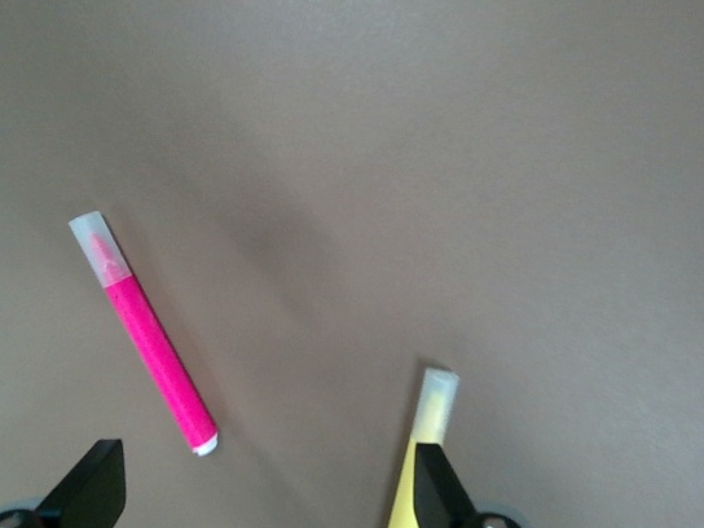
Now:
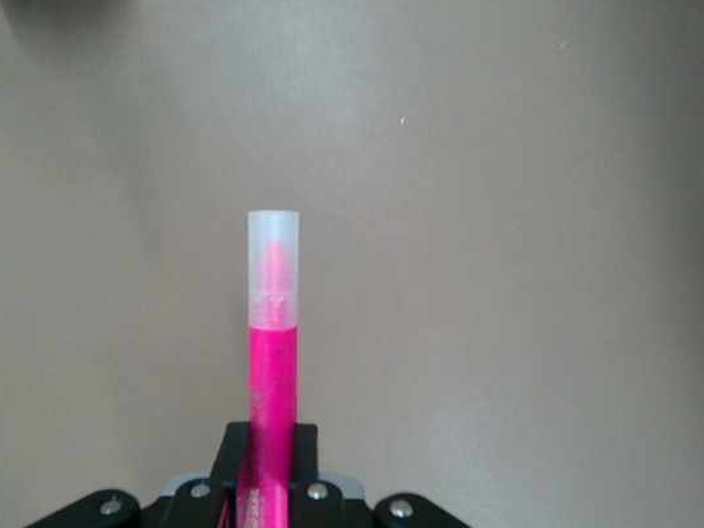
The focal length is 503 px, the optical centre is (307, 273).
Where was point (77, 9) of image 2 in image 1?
out of view
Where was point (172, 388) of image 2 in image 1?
[46, 178]
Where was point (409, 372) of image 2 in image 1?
[401, 29]
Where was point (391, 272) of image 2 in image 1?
out of view
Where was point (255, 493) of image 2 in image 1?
moved
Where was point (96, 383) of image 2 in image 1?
out of view
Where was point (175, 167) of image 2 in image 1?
out of view
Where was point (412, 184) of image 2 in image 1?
out of view
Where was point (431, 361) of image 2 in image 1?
out of view
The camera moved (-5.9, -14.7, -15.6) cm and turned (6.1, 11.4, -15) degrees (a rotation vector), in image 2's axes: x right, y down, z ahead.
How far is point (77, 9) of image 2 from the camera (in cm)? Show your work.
In image 1: out of view, so can't triangulate
Depth ~ 35.2 cm
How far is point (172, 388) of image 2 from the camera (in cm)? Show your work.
In image 1: (46, 178)
Lens distortion: small
Without the rotation = (46, 178) rotated by (-6.1, -11.4, 15) degrees = (-56, 139)
Shift in y = 139 - 388 = -249 px
Pixels from centre = 139 - 273 = -134 px
Depth = (focal length * move down - pixels from centre * move ahead) / shift = (503 * (-14.7) - (-134) * (-15.6)) / (-249) = (-7394.1 - 2090.4) / (-249) = -9484.5 / (-249) = 38.1 cm
